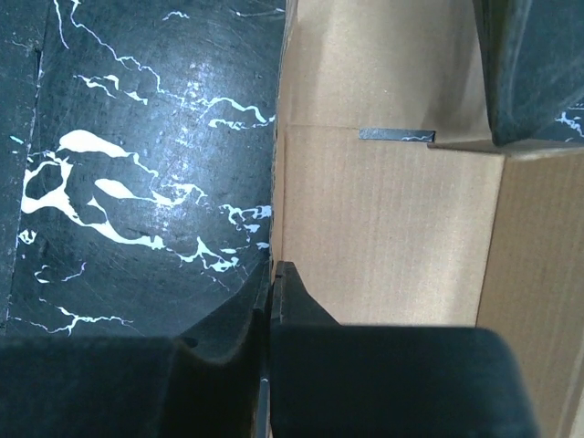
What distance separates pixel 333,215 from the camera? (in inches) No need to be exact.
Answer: Approx. 6 inches.
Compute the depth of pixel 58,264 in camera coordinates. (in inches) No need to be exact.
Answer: Approx. 7 inches.
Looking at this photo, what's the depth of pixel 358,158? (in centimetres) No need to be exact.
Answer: Approx. 16 centimetres.
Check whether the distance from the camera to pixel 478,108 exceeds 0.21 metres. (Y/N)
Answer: N.
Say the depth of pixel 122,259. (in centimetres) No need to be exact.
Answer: Approx. 17 centimetres.
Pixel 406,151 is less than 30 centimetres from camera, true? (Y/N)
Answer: Y.
